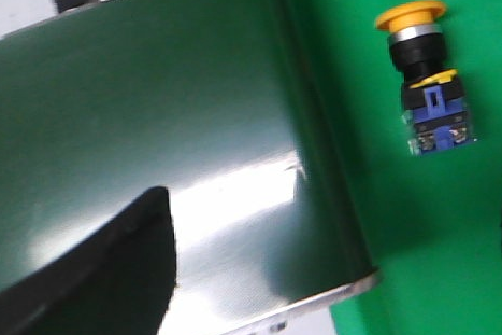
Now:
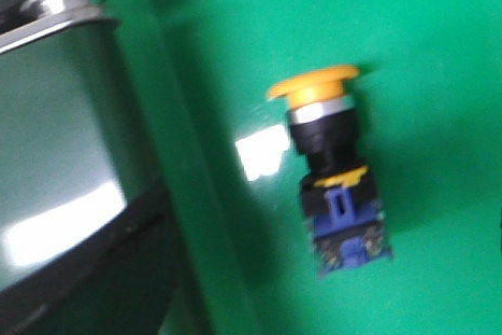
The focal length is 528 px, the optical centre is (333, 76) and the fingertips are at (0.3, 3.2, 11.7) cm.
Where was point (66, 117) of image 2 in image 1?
[242, 18]
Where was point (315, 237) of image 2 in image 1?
[414, 124]
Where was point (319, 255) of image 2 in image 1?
[417, 139]
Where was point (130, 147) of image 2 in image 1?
[289, 43]
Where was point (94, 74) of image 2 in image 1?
out of view
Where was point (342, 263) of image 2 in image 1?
[435, 146]
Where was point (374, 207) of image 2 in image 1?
[460, 104]
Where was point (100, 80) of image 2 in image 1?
out of view
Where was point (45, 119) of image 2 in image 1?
[228, 18]
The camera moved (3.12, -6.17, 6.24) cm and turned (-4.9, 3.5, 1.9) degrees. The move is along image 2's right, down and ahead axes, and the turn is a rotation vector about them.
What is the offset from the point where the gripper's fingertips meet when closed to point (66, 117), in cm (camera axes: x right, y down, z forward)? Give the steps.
Match in image 1: (242, 18)
Lens distortion: small
Corrected for the turn = (242, 18) rotated by (4.9, -3.5, -1.9) degrees = (204, -26)
Parallax in y = -26 - 117 = -143 px
Pixels from centre = -26 - 76 = -102 px
Depth = (focal length * move down - pixels from centre * move ahead) / parallax = (528 * (-6.17) - (-102) * 6.24) / (-143) = (-3257.76 - (-636.48)) / (-143) = -2621.28 / (-143) = 18.3 cm
Right of the camera = (x - centre x) * depth / focal length = (66 - 333) * 18.3 / 528 = -9.3 cm
Down from the camera = (y - centre y) * depth / focal length = (117 - 76) * 18.3 / 528 = 1.4 cm
Offset = (right, down, depth) - fingertips = (-9.3, 1.4, 18.3) - (0.3, 3.2, 11.7) = (-9.6, -1.8, 6.6) cm
Between the fingers? no
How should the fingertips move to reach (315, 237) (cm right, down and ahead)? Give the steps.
Match in image 1: (414, 124)
Lens distortion: small
Corrected for the turn = (414, 124) rotated by (4.9, -3.5, -1.9) degrees = (382, 76)
Parallax in y = 76 - 237 = -161 px
Pixels from centre = 76 - 76 = 0 px
Depth = (focal length * move down - pixels from centre * move ahead) / parallax = (528 * (-6.17) - 0 * 6.24) / (-161) = (-3257.76 - 0) / (-161) = -3257.76 / (-161) = 20.2 cm
Right of the camera = (x - centre x) * depth / focal length = (315 - 333) * 20.2 / 528 = -0.7 cm
Down from the camera = (y - centre y) * depth / focal length = (237 - 76) * 20.2 / 528 = 6.2 cm
Offset = (right, down, depth) - fingertips = (-0.7, 6.2, 20.2) - (0.3, 3.2, 11.7) = (-1.0, 3.0, 8.5) cm
Between the fingers? no
